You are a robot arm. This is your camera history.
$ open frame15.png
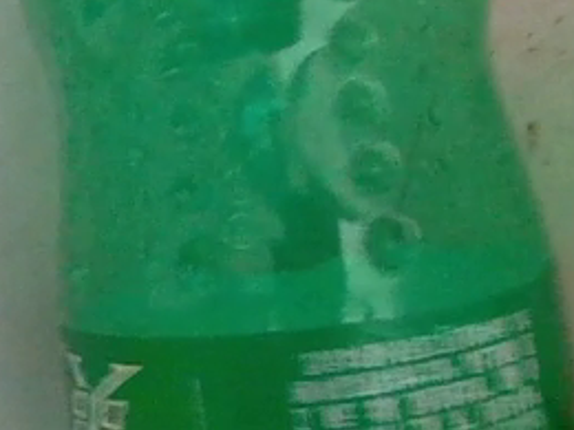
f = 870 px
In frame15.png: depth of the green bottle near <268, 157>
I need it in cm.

Its depth is about 7.8 centimeters.

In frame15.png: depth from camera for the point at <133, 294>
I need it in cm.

Approximately 8.0 centimeters.

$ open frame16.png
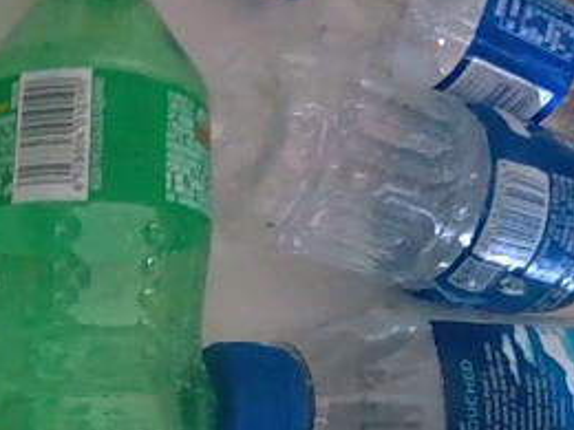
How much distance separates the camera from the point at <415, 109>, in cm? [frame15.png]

About 8.3 centimeters.

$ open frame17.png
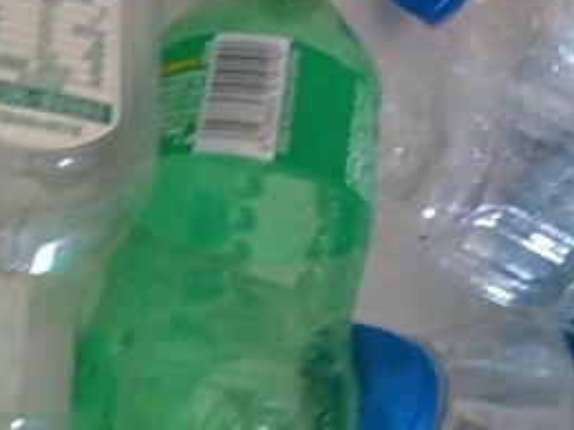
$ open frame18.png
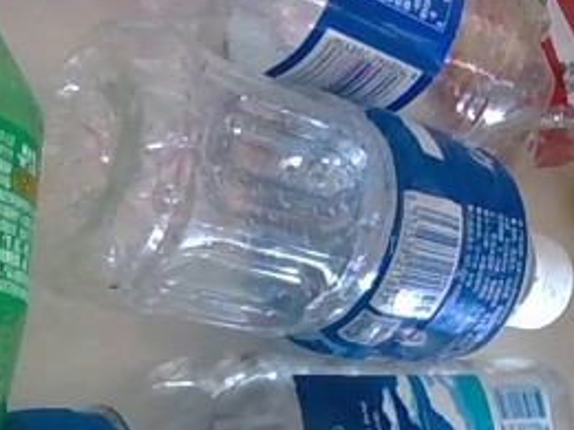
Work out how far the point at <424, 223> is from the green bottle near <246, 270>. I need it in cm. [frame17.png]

Straight line: 6.6 centimeters.

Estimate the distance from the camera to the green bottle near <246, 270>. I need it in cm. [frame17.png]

17.6 centimeters or so.

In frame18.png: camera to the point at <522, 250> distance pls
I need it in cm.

22.7 centimeters from the camera.

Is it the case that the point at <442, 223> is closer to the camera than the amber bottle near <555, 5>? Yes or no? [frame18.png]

yes

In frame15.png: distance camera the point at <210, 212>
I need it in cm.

Somewhere near 7.9 centimeters.

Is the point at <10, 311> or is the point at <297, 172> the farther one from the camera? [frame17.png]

Probably the point at <297, 172>.

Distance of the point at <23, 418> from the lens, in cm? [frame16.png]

17.7 centimeters or so.

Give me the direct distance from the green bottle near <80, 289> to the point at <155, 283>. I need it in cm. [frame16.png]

Roughly 1.8 centimeters in a straight line.

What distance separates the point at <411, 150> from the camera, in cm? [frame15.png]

Looks like 8.2 centimeters.

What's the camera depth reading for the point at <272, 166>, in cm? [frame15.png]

It's about 7.8 centimeters away.

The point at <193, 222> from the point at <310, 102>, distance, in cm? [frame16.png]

They're about 5.0 centimeters apart.

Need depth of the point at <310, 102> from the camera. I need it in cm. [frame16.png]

Somewhere near 23.0 centimeters.

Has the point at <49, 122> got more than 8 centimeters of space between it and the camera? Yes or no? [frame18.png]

yes

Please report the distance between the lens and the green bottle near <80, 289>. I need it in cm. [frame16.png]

About 18.5 centimeters.

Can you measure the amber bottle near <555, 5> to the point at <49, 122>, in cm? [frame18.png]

I'd say 18.3 centimeters.

